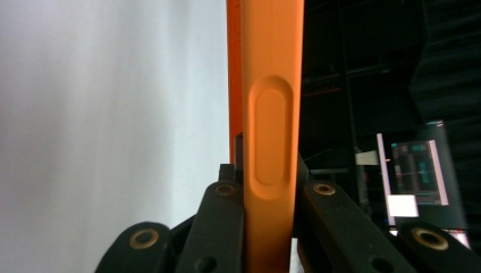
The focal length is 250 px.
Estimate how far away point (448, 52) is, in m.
1.926
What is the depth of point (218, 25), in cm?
28.9
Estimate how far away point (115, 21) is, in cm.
16.2
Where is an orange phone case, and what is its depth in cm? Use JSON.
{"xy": [271, 39], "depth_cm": 5.1}
